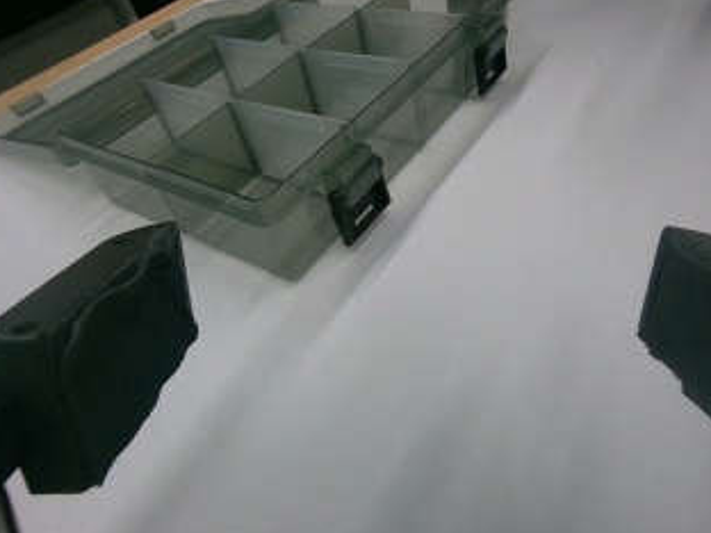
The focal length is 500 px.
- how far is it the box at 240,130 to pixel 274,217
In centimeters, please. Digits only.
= 7.8
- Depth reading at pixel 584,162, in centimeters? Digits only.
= 20.6
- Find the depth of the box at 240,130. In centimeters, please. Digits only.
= 22.2
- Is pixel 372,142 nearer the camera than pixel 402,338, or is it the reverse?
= pixel 402,338
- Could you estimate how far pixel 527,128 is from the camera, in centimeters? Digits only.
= 23.0
